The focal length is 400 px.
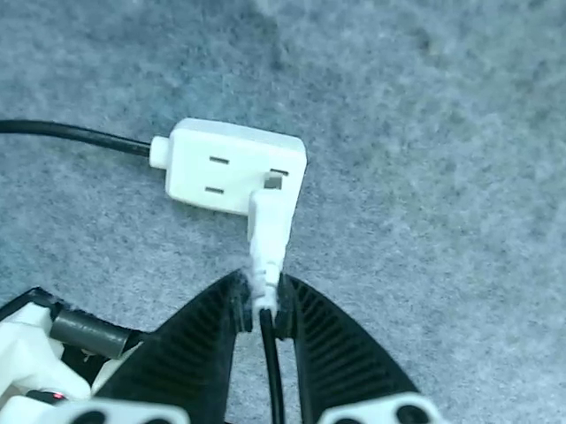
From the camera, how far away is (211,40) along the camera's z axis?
142 millimetres

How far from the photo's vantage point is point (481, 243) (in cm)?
17.8

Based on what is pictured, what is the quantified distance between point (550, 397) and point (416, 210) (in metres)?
0.149

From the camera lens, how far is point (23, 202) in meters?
0.165

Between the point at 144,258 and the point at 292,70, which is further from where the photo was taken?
the point at 144,258

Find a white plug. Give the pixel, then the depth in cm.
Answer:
(267, 233), 12.9 cm

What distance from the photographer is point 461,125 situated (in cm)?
15.6

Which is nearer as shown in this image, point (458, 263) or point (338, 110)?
point (338, 110)

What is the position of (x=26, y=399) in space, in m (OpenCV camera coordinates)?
(-0.108, 0.076, 0.160)

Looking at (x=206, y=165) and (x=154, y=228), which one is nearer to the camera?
(x=206, y=165)

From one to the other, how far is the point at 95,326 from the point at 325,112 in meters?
0.138

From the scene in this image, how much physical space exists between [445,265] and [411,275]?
0.61 inches

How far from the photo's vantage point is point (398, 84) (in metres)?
0.149

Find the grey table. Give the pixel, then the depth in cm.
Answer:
(460,132), 15.7 cm

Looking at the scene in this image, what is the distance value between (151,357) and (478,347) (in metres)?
0.175

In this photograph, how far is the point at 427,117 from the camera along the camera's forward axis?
6.07 inches

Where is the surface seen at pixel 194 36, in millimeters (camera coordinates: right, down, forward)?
(-35, -62, 141)

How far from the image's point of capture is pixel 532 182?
0.167 metres

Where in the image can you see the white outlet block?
(232, 169)

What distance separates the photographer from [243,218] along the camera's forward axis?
0.170 metres
